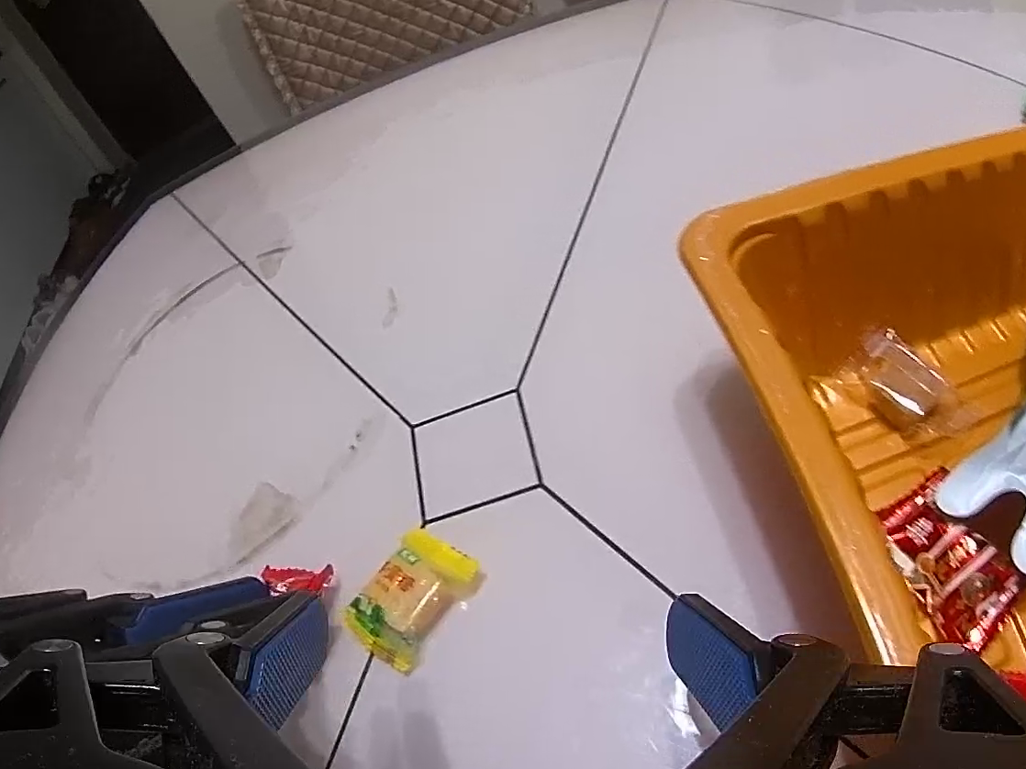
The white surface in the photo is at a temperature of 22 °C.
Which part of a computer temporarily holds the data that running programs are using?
The RAM temporarily holds the data that running programs are using.

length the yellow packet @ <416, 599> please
0.046 m.

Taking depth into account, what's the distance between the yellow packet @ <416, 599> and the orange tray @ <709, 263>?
0.136 m.

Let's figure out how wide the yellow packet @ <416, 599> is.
0.026 m.

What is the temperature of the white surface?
22 °C

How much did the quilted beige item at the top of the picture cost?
The photo doesn't show its price, so I can't tell.

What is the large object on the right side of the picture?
An orange plastic tray

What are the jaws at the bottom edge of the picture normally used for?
They are used for gripping and picking up objects.

